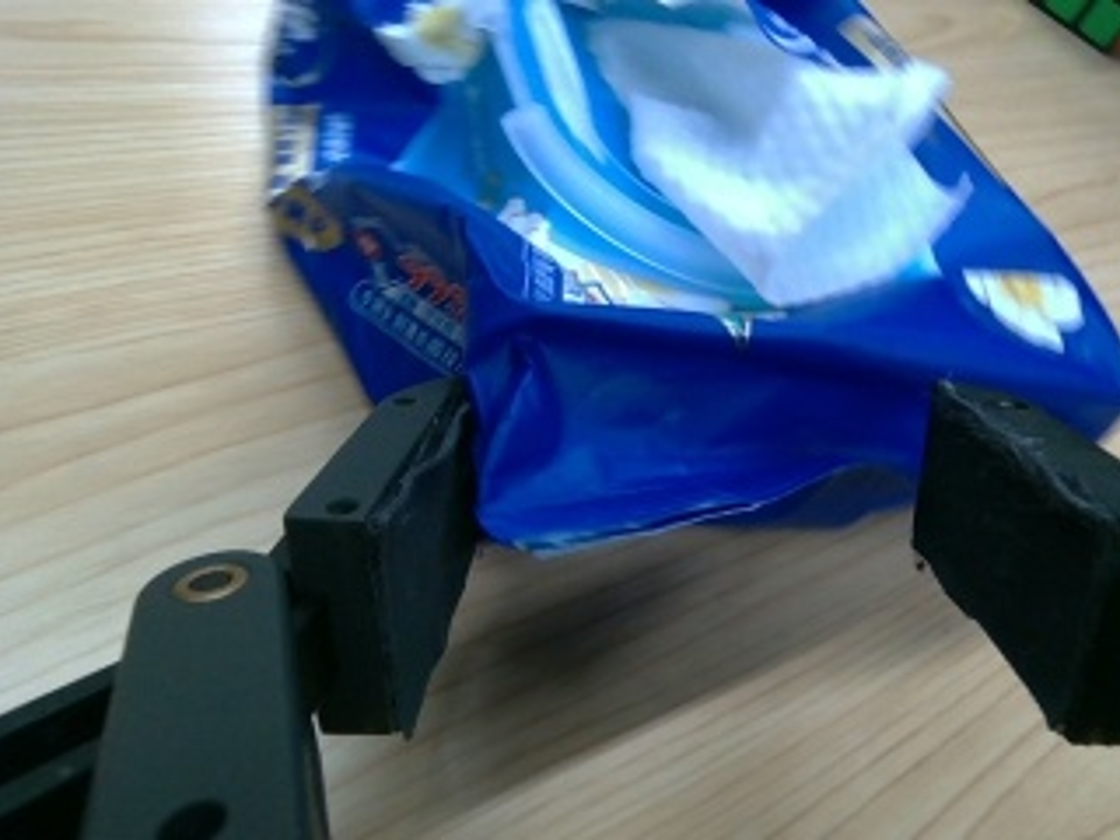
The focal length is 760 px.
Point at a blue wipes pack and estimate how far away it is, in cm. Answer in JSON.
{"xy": [645, 211], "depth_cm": 12.0}
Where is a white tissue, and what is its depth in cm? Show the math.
Position in the image: (768, 134)
Endpoints: (630, 151), (959, 202)
Apparent size = √((959 − 630)² + (202 − 151)²) = 333 px
Physical size ≈ 6.0 cm
Distance = focal length × physical size ÷ apparent size = 760 × 6.0 ÷ 333 = 13.7 cm
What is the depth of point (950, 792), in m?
0.125
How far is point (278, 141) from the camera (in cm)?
16.2
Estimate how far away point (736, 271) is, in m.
0.116
